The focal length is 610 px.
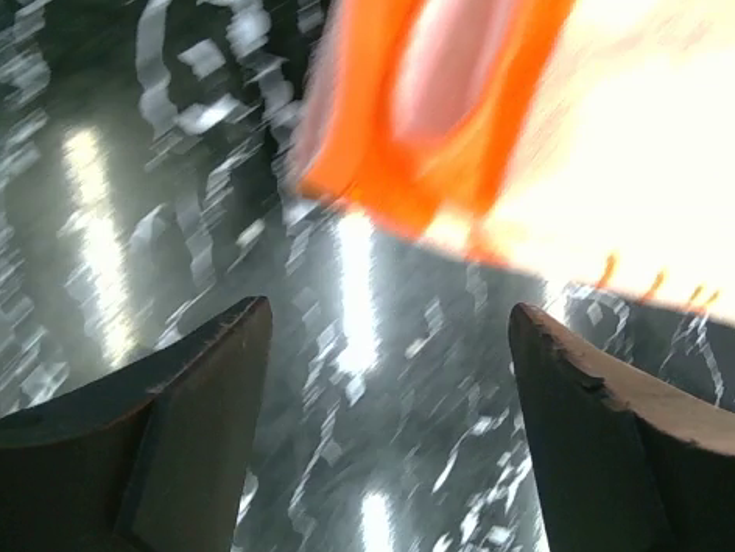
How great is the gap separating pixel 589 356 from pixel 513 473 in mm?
228

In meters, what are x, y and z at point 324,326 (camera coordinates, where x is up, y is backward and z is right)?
(-0.022, -0.266, -0.018)

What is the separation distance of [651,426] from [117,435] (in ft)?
0.214

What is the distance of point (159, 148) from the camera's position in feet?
0.749

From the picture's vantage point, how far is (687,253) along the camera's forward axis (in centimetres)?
26.1

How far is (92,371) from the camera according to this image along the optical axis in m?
0.252

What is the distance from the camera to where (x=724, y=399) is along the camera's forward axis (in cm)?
33.0

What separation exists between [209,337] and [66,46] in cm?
15.1

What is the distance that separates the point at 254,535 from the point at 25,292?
151mm

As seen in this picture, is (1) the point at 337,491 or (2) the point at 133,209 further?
(1) the point at 337,491

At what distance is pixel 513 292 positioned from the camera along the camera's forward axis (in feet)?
0.917

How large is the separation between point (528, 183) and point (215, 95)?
0.123 metres

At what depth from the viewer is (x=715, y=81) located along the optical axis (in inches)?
9.13

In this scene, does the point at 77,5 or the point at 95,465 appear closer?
the point at 95,465

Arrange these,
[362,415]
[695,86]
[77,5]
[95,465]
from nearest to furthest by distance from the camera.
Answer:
[95,465] < [77,5] < [695,86] < [362,415]

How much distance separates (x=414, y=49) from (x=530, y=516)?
0.250 meters

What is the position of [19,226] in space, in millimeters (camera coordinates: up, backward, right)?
(18, -228, -128)

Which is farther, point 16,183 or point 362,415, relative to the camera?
point 362,415

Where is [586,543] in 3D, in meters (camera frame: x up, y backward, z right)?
(-0.042, -0.094, 0.034)

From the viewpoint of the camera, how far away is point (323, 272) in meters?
0.257

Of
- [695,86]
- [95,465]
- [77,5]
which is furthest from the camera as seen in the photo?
[695,86]

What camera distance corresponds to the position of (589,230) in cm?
24.5

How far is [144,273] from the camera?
0.797 feet
